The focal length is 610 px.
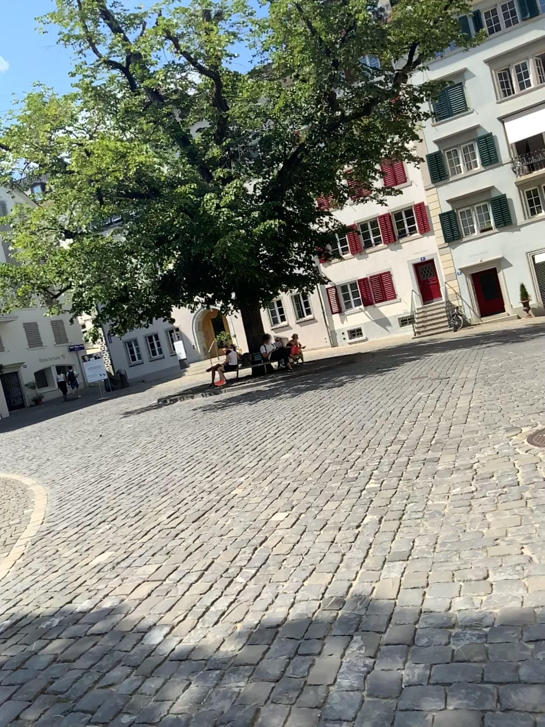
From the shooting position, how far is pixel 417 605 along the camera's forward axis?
279 centimetres

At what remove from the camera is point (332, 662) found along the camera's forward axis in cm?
250

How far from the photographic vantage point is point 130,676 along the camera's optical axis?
2760 millimetres

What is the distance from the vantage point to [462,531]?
11.4 feet

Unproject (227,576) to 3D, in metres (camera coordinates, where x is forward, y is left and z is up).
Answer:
(3.61, 0.28, -1.28)

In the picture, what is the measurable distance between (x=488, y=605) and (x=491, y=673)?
49 centimetres

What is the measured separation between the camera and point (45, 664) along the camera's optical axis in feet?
9.86

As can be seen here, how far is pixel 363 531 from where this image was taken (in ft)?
12.5

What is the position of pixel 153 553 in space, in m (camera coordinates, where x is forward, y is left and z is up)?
(4.28, 0.85, -1.36)

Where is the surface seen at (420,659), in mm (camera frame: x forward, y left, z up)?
(2369, -572, -1159)

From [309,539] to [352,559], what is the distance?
0.49 metres

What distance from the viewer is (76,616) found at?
3453mm

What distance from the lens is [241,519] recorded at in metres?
4.61

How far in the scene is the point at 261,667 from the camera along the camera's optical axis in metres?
2.59
